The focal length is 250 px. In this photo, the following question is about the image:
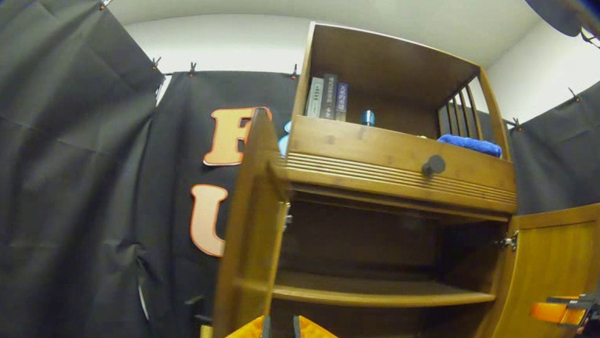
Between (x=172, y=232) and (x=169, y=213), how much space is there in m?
0.032

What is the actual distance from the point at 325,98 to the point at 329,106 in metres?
0.010

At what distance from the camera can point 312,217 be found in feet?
0.791

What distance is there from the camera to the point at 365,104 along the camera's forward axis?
26.4cm

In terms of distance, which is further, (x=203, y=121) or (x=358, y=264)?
(x=203, y=121)

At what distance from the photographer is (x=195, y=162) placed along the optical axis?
34.3cm

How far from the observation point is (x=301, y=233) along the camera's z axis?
0.239 metres

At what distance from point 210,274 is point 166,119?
28.5 cm

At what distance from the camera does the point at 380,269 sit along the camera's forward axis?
237 mm

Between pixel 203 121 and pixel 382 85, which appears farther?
pixel 203 121

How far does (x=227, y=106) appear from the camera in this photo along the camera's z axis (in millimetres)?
365

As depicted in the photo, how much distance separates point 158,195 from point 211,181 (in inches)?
3.62

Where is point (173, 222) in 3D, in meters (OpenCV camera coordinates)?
(-0.185, 0.086, 0.326)

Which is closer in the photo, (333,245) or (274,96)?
(333,245)

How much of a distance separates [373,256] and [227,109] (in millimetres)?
303

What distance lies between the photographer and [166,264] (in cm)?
31.0

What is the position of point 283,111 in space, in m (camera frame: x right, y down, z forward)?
(-0.022, -0.096, 0.356)

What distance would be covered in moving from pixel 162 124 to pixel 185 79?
10.6cm

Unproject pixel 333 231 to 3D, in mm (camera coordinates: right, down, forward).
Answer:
(34, 70, 241)

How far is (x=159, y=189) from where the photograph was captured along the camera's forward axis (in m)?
0.336

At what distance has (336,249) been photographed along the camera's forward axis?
0.238 meters
